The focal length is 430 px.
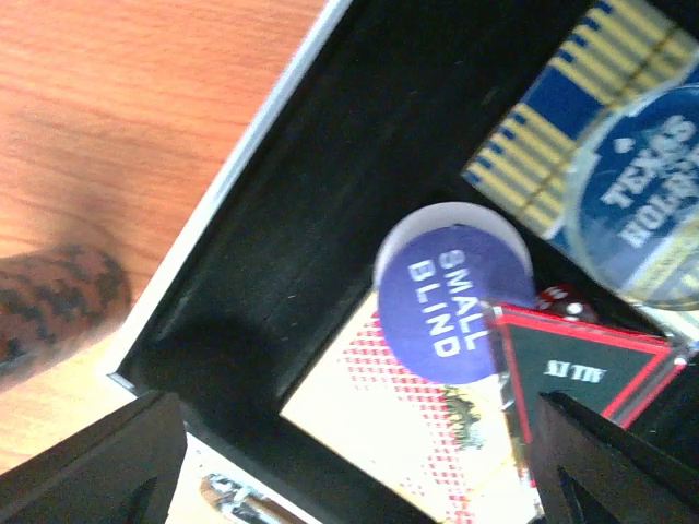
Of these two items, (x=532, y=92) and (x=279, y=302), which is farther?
(x=279, y=302)

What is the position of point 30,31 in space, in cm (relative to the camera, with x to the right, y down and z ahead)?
(-11.2, -8.0, 14.8)

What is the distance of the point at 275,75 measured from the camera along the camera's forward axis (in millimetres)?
146

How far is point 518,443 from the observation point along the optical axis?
5.39 inches

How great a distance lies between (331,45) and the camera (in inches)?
4.65

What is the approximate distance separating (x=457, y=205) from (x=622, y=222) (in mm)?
47

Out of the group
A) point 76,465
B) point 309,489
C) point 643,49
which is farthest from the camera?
point 309,489

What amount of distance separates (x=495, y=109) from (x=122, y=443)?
0.425 feet

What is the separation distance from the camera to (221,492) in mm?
158

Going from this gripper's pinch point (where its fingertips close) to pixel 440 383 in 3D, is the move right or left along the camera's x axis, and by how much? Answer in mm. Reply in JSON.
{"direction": "right", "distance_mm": 28}

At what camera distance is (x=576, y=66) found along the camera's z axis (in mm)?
118

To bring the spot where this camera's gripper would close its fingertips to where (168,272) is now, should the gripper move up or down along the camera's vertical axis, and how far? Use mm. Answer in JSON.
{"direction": "up", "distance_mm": 30}

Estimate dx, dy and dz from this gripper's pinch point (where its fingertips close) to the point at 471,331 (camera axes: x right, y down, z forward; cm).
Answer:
(3.4, -1.3, 3.0)

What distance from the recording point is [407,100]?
14.1 centimetres

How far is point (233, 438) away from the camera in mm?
136

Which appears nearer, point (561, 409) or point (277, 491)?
point (561, 409)

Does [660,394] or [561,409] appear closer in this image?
[561,409]

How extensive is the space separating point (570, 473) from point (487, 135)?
9.2 cm

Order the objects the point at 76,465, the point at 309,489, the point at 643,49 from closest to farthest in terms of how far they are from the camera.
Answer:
the point at 76,465 → the point at 643,49 → the point at 309,489

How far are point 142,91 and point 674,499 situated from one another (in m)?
0.174

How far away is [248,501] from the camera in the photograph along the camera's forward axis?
0.168m

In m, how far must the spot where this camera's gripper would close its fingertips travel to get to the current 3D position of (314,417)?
0.051

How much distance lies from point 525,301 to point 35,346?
0.142m

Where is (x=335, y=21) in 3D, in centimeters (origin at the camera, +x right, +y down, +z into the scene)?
(-0.4, -6.4, 11.3)

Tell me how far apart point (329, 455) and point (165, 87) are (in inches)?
5.47

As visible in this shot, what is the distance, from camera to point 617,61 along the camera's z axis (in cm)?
11.7

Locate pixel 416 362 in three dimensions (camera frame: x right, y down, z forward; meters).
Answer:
(0.019, 0.030, 0.126)
